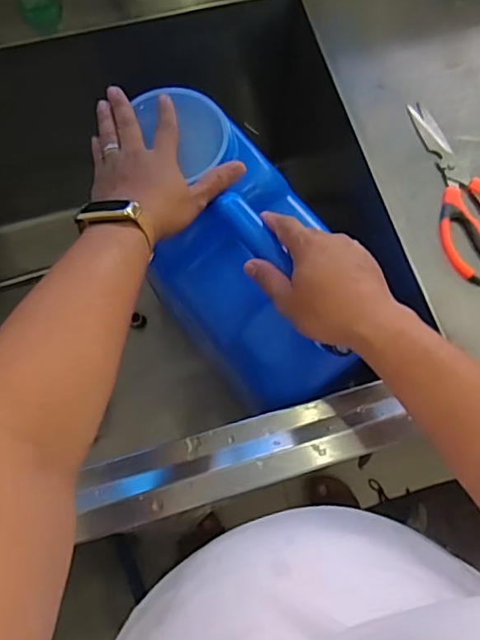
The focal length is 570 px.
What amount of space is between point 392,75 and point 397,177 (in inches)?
5.09

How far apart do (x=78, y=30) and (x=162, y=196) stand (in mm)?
348

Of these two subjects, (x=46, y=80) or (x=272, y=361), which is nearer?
(x=272, y=361)

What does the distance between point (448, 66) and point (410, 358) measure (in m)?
0.40

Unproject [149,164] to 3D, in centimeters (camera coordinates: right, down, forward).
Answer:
(-7.9, -13.7, 49.2)

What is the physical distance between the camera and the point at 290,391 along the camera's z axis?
1.734ft

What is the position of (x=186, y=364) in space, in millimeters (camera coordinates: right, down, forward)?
(-85, 68, 939)

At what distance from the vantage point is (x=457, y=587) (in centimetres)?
36.2

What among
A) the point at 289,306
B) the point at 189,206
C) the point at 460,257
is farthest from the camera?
the point at 460,257

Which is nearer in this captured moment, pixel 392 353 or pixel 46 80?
pixel 392 353

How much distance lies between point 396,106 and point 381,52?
7.7cm

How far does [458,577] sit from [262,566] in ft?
0.41

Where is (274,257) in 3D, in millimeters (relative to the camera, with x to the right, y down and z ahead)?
(30, -54, 479)

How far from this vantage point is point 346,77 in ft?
1.96

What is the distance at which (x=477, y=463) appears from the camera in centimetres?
36.0

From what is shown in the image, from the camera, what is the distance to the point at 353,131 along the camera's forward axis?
1.910 ft

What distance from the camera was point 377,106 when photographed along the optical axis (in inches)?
23.14

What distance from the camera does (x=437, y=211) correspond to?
1.806 ft

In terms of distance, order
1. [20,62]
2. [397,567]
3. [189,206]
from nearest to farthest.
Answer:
[397,567]
[189,206]
[20,62]

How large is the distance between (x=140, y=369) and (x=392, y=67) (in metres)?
0.58

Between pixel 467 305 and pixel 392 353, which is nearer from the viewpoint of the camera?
pixel 392 353

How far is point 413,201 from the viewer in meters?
0.55

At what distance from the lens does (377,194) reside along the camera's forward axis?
56.9 cm
